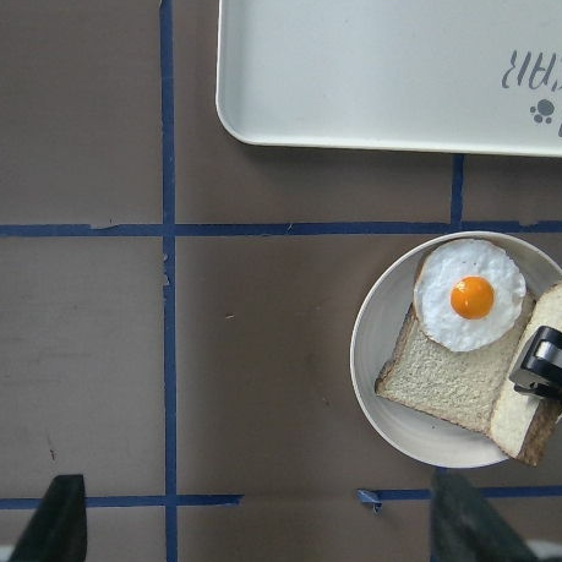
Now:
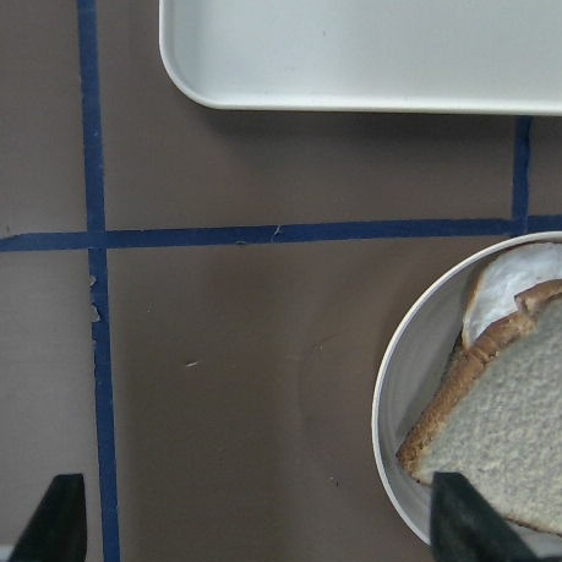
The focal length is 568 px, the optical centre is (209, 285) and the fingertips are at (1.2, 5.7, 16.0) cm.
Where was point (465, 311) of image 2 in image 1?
[415, 283]
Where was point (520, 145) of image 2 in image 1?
[457, 173]
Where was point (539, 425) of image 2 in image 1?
[461, 357]
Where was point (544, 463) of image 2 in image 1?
[464, 382]
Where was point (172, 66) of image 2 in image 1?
[223, 116]
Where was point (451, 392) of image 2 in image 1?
[405, 339]
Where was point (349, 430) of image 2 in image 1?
[336, 365]
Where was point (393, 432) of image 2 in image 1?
[365, 366]
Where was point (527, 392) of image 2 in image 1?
[453, 337]
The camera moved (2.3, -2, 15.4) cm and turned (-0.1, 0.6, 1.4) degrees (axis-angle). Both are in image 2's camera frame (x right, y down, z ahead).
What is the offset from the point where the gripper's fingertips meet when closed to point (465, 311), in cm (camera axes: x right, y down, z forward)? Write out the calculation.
In image 1: (415, 283)
Lens distortion: small
Without the rotation = (415, 283) rotated by (0.1, -0.6, -1.4) degrees = (408, 277)
Shift in x = 408 − 465 = -57 px
Pixels from centre = 408 − 209 = 199 px
Depth = (focal length × move right − pixels from centre × move ahead) / shift = (568 × 2.3 − 199 × 15.4) / (-57) = (1306.4 − 3064.6) / (-57) = -1758.2 / (-57) = 30.8 cm
Right of the camera = (x − centre x) × depth / focal length = (465 − 209) × 30.8 / 568 = 13.9 cm
Down from the camera = (y − centre y) × depth / focal length = (311 − 285) × 30.8 / 568 = 1.4 cm
Offset = (right, down, depth) − fingertips = (13.9, 1.4, 30.8) − (1.2, 5.7, 16.0) = (12.7, -4.3, 14.8) cm
Would closing now pinch that exact spot? no
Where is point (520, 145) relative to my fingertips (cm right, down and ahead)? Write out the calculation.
In image 1: (457, 173)
Lens distortion: small
Without the rotation = (457, 173) rotated by (0.1, -0.6, -1.4) degrees = (447, 167)
Shift in x = 447 − 520 = -73 px
Pixels from centre = 447 − 209 = 238 px
Depth = (focal length × move right − pixels from centre × move ahead) / shift = (568 × 2.3 − 238 × 15.4) / (-73) = (1306.4 − 3665.2) / (-73) = -2358.8 / (-73) = 32.3 cm
Right of the camera = (x − centre x) × depth / focal length = (520 − 209) × 32.3 / 568 = 17.7 cm
Down from the camera = (y − centre y) × depth / focal length = (145 − 285) × 32.3 / 568 = -8.0 cm
Offset = (right, down, depth) − fingertips = (17.7, -8.0, 32.3) − (1.2, 5.7, 16.0) = (16.5, -13.7, 16.3) cm
Would closing now pinch that exact spot? no
